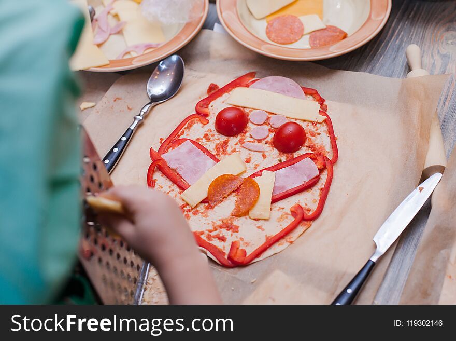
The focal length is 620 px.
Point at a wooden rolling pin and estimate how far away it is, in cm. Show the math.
Position in the image: (435, 131)
Edge pixels: (413, 43), (438, 171)
Apparent span = √((438 - 413)² + (171 - 43)²) = 130 px
Physical span ≈ 17.0 cm
Depth = focal length · physical span / apparent span = 620 · 17.0 / 130 = 81.1 cm
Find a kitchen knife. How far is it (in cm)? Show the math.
Position in the image: (390, 235)
Edge pixels: (339, 303), (436, 173)
Apparent span = √((436 - 339)² + (303 - 173)²) = 162 px
Physical span ≈ 19.7 cm
Depth = focal length · physical span / apparent span = 620 · 19.7 / 162 = 75.4 cm
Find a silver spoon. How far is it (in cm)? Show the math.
Position in the image: (157, 96)
Edge pixels: (106, 168), (180, 56)
Apparent span = √((180 - 106)² + (168 - 56)²) = 134 px
Physical span ≈ 19.6 cm
Depth = focal length · physical span / apparent span = 620 · 19.6 / 134 = 90.7 cm
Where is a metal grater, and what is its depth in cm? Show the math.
Position in the image: (104, 248)
Edge pixels: (81, 126), (123, 302)
Apparent span = √((123 - 81)² + (302 - 126)²) = 181 px
Physical span ≈ 18.1 cm
Depth = focal length · physical span / apparent span = 620 · 18.1 / 181 = 62.0 cm
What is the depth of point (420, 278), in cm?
71.8
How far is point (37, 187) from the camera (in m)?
0.483
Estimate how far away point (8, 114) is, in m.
0.484
